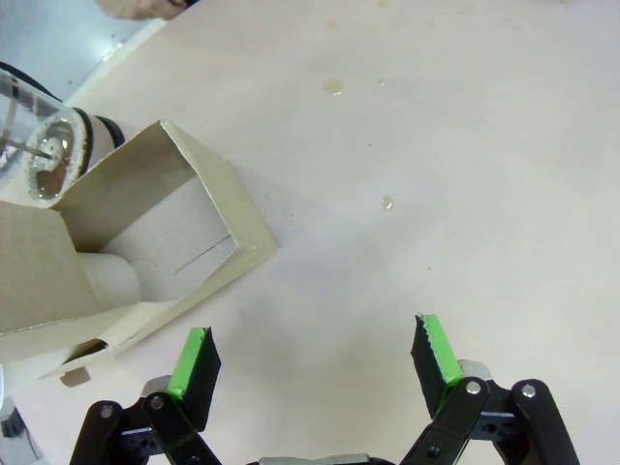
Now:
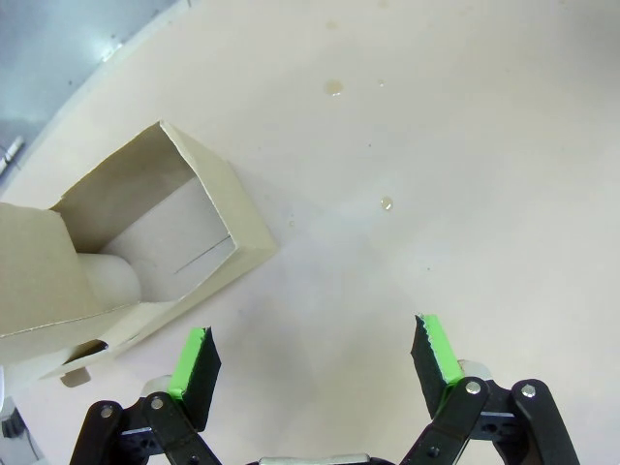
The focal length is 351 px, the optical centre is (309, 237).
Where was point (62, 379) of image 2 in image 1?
[62, 378]
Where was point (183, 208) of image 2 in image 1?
[183, 208]
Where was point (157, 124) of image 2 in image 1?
[157, 123]
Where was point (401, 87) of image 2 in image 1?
[402, 87]
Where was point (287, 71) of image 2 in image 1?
[287, 70]
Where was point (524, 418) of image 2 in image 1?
on the gripper
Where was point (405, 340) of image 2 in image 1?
[405, 340]
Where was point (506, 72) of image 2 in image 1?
[506, 71]
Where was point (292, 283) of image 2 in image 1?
[292, 282]
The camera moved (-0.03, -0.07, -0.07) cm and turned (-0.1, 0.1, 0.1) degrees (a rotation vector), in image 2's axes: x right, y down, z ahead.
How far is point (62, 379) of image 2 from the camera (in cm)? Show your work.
In image 1: (62, 378)
Lens distortion: too large to triangulate
Depth by eye ≈ 26.6 cm
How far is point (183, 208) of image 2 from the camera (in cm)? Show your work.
In image 1: (183, 208)
Lens distortion: too large to triangulate
Depth by eye ≈ 25.7 cm
